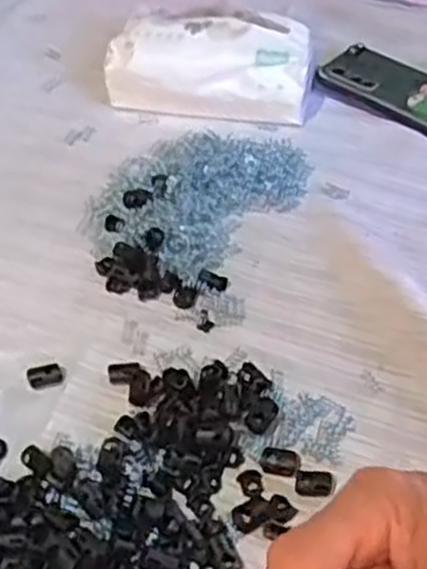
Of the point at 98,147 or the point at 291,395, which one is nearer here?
the point at 291,395

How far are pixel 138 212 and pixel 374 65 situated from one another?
0.835 feet

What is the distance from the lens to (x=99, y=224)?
54.5 centimetres

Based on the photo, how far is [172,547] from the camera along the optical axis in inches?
15.67

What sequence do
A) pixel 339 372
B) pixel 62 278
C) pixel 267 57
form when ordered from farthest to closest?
pixel 267 57 > pixel 62 278 > pixel 339 372

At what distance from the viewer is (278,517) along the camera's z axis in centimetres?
40.6

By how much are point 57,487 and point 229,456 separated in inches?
3.71

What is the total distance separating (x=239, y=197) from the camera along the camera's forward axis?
1.787 feet

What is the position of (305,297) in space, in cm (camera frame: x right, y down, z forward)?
(6.1, 0.8, 50.0)

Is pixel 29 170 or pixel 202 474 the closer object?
pixel 202 474

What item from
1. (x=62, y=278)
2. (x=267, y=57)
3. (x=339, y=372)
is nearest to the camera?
(x=339, y=372)

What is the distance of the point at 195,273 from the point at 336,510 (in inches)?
9.73

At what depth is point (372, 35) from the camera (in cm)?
66.2

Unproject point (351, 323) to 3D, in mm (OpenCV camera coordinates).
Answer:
(88, 25, 483)

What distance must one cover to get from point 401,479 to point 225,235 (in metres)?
0.271

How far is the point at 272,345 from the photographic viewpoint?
47.5 centimetres

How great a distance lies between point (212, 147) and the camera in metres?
0.574

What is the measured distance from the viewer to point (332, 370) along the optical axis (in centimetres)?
46.4

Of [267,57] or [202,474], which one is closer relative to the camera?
[202,474]

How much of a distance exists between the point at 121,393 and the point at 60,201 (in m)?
0.176

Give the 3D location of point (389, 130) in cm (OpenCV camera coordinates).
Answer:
(14.1, -12.3, 59.0)

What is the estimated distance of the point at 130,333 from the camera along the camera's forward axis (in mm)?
486

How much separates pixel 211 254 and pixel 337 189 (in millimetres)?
112
